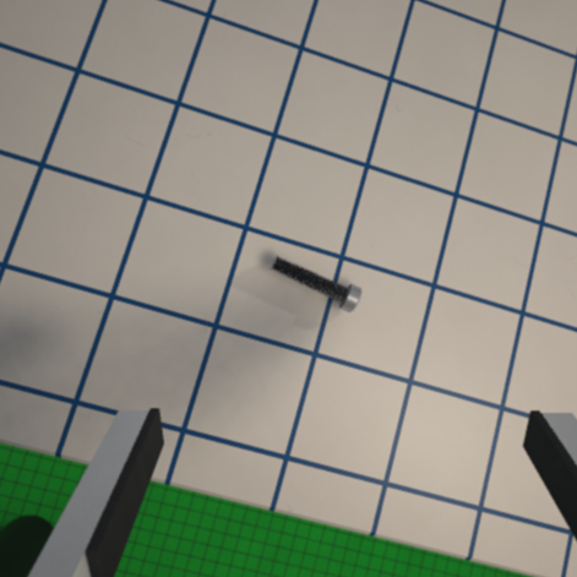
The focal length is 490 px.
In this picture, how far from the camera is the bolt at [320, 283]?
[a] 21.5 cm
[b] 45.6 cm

a

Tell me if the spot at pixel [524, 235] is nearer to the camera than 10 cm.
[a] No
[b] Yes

a

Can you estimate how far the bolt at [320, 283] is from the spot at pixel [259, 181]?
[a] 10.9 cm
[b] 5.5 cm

b

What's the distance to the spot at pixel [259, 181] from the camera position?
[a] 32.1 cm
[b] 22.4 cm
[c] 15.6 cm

b

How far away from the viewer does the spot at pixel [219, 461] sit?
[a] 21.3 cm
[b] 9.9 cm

a

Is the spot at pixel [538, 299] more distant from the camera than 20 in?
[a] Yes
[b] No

b

